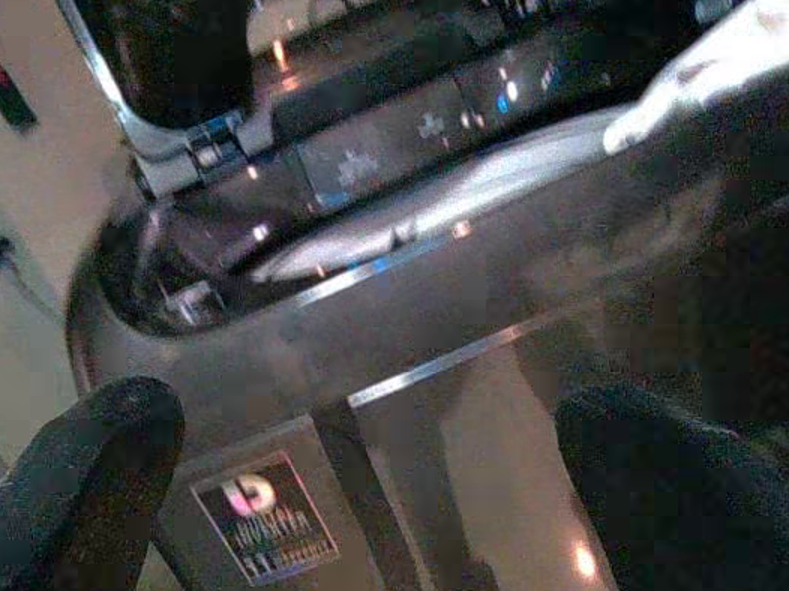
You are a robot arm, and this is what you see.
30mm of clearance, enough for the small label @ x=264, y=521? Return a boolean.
False
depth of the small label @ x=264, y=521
Roughly 28.2cm from the viewpoint.
